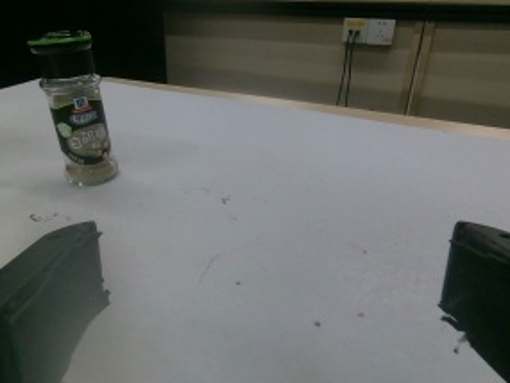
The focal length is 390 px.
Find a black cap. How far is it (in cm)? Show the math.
Location: (63, 51)
Edges: (38, 57), (89, 51)
Apparent span = sqrt((89 - 38)^2 + (57 - 51)^2) = 51 px
True span ≈ 3.3 cm
Distance from the camera = focal length * true span / apparent span = 390 * 3.3 / 51 = 25.2 cm
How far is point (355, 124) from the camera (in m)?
0.41
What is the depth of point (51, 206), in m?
0.28
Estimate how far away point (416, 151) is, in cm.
34.7
